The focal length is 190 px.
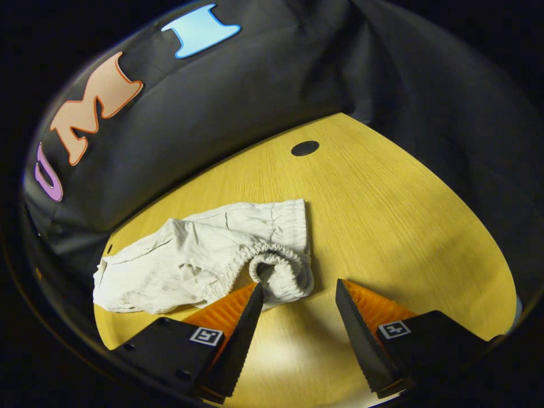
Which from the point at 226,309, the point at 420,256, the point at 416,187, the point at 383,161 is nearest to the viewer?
the point at 226,309

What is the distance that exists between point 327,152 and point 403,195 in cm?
15.8

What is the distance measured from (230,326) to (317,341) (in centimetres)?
9.8

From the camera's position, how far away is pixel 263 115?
36.3 cm

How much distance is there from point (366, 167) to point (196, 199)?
13.60 inches

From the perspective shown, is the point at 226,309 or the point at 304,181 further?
the point at 304,181

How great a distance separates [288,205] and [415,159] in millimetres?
201

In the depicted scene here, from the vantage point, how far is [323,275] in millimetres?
159

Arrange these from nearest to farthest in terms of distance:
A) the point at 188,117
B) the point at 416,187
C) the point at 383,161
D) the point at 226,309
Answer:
the point at 226,309
the point at 416,187
the point at 383,161
the point at 188,117

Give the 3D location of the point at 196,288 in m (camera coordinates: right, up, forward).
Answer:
(-0.094, -0.112, 0.183)

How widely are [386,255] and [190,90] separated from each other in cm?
46.7

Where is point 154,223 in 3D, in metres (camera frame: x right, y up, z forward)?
(-0.326, -0.057, 0.423)

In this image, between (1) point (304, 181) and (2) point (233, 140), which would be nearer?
(1) point (304, 181)

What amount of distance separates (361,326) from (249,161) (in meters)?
0.378

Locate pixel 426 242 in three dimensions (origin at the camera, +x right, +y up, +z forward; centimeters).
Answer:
(15.1, -4.2, 12.6)

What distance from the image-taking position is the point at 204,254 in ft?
0.686

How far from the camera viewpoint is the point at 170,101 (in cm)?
29.7

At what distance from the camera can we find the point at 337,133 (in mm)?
319

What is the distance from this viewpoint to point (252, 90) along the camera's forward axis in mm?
313

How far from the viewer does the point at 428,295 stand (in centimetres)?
9.4

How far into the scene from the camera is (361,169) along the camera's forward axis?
228 millimetres

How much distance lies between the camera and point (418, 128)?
309 mm
